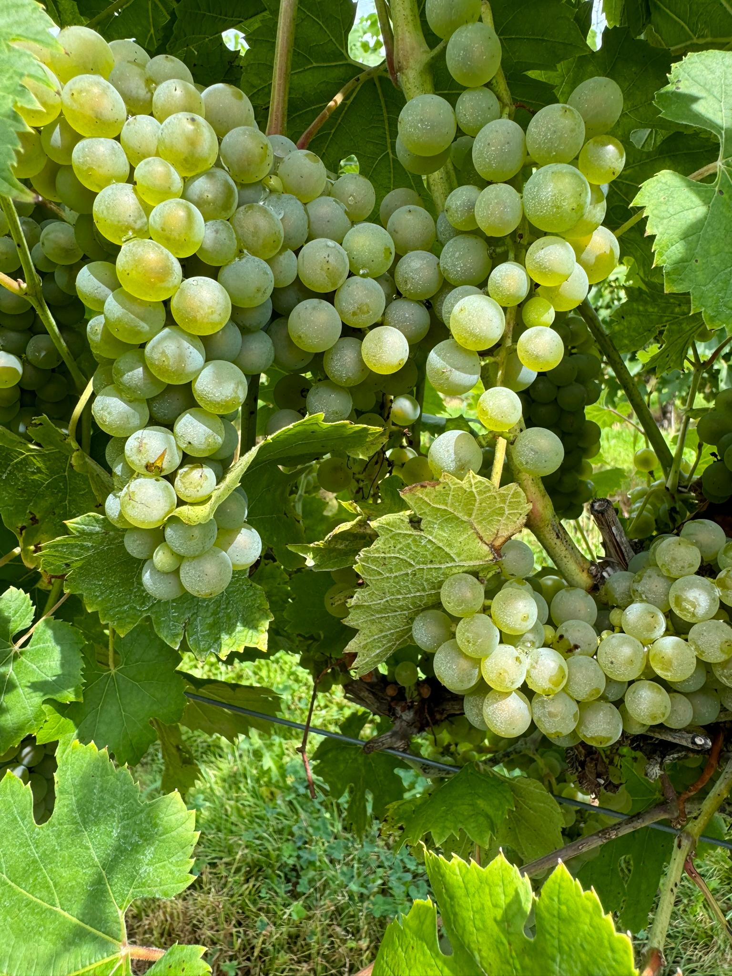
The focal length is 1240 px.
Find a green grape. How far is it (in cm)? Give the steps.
Location: (555, 197)
Endpoints: (536, 226), (575, 169)
Size in the image = sqrt((575 - 536)**2 + (226 - 169)**2) = 69 px
Real size ~ 1.5 cm
Distance from the camera = focal length * real size / size in the image = 1240 * 1.5 / 69 = 27.0 cm
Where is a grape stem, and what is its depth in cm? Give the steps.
Location: (626, 387)
Endpoints: (584, 300), (669, 471)
Size in the image = sqrt((669 - 584)**2 + (471 - 300)**2) = 191 px
Real size ~ 6.1 cm
Distance from the camera = focal length * real size / size in the image = 1240 * 6.1 / 191 = 39.6 cm
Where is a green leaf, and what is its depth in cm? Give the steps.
Location: (133, 602)
Endpoints: (45, 547), (266, 641)
Size in the image = sqrt((266 - 45)**2 + (641 - 547)**2) = 240 px
Real size ~ 6.1 cm
Distance from the camera = focal length * real size / size in the image = 1240 * 6.1 / 240 = 31.5 cm
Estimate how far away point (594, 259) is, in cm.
29.7
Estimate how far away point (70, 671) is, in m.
0.34
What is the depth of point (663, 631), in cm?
30.1
